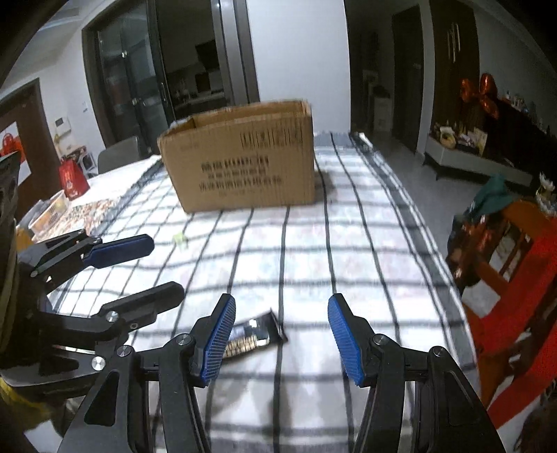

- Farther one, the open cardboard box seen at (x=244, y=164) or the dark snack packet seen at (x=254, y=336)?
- the open cardboard box
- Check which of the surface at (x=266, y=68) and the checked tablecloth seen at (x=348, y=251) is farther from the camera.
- the surface at (x=266, y=68)
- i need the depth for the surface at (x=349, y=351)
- 78 millimeters
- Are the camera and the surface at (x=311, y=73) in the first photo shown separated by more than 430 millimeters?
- yes
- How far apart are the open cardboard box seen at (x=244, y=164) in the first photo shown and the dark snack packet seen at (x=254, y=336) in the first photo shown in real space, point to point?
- 223 millimeters
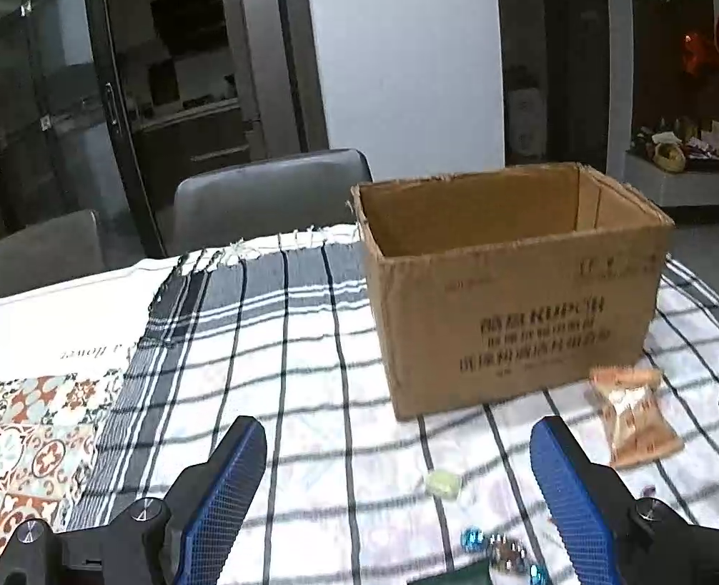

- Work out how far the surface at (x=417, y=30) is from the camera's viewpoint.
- 1174 millimeters
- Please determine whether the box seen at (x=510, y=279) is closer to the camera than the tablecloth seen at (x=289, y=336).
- yes
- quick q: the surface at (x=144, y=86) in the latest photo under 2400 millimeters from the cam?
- no
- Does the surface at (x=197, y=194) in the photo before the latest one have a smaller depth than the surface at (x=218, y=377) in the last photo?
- yes
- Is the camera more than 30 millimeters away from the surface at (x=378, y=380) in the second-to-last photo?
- yes
